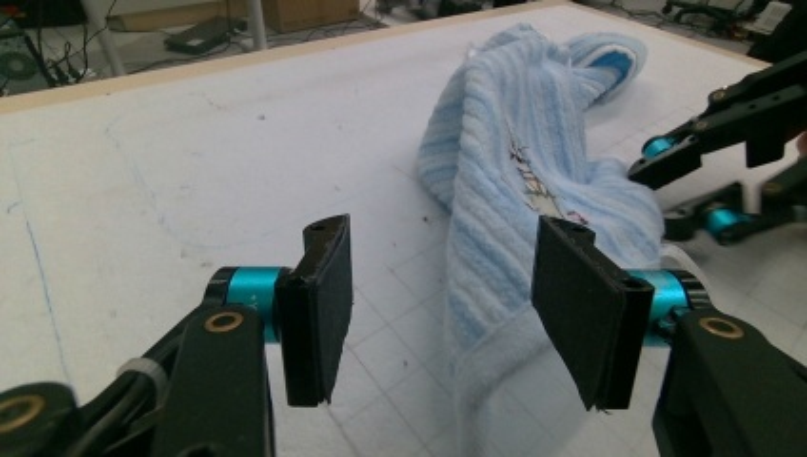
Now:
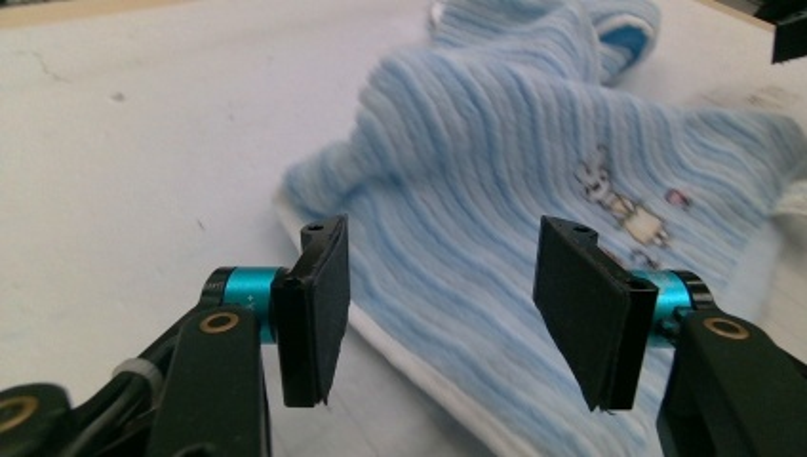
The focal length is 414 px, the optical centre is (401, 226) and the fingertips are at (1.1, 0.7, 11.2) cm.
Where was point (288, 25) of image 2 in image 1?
[364, 69]
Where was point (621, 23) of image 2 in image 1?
[610, 50]
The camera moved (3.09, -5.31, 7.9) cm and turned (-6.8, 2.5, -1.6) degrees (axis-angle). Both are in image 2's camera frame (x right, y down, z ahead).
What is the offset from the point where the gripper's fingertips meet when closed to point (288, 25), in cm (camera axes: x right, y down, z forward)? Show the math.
In image 1: (364, 69)
Lens distortion: small
Without the rotation = (364, 69) rotated by (6.8, -2.5, 1.6) degrees = (349, 8)
Parallax in x = 349 - 288 = 61 px
Pixels from centre = 349 - 401 = -52 px
Depth = (focal length * move right - pixels from centre * move ahead) / parallax = (414 * 3.09 - (-52) * 7.9) / 61 = (1279.26 - (-410.8)) / 61 = 1690.06 / 61 = 27.7 cm
Right of the camera ~ -7.6 cm
Down from the camera ~ -13.6 cm
From the fingertips = (right, down, depth) - fingertips = (-7.6, -13.6, 27.7) - (1.1, 0.7, 11.2) = (-8.7, -14.3, 16.5) cm
Is that point where the fingertips would close? no
